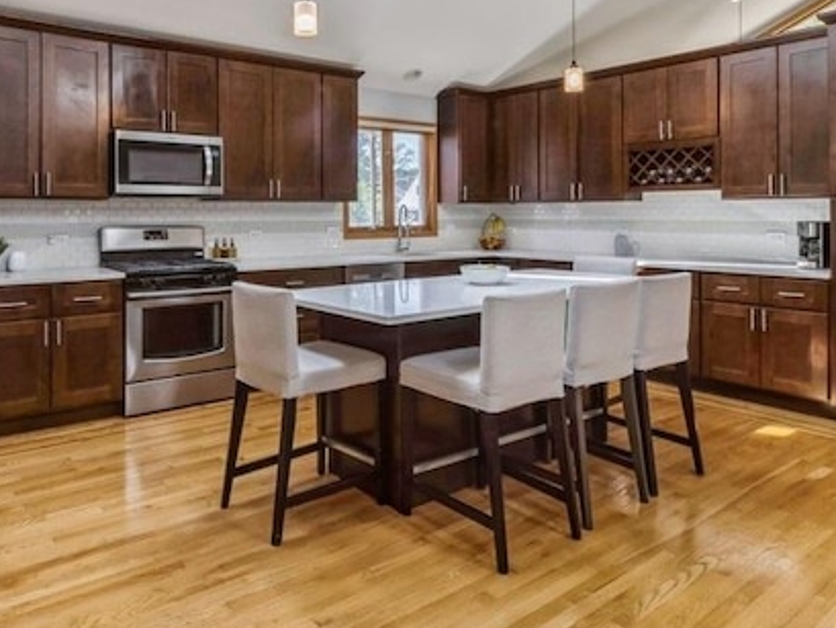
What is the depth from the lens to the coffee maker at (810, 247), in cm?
444.5
